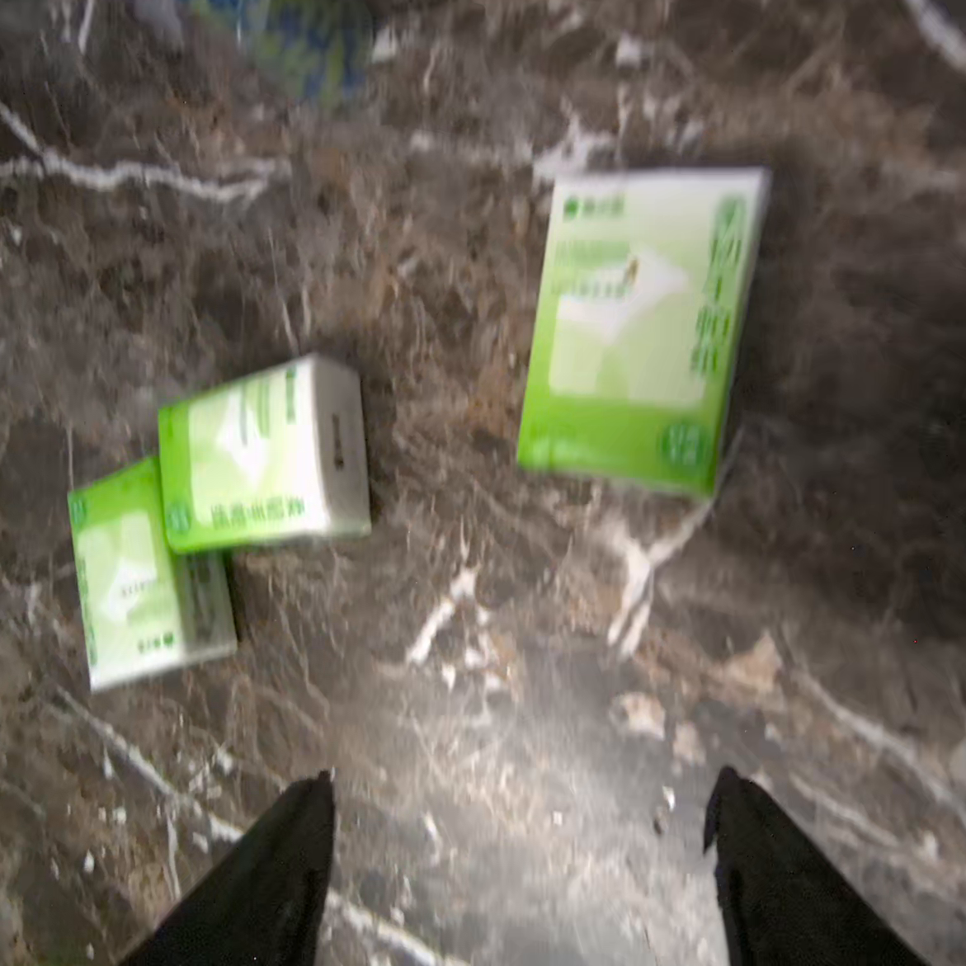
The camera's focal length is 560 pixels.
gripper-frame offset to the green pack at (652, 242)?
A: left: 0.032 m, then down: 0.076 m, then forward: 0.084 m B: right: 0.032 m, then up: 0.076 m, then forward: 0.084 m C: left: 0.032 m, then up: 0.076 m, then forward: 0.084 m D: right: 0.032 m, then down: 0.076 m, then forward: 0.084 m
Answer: B
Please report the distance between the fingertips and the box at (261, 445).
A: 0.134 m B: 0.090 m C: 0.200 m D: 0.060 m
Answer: A
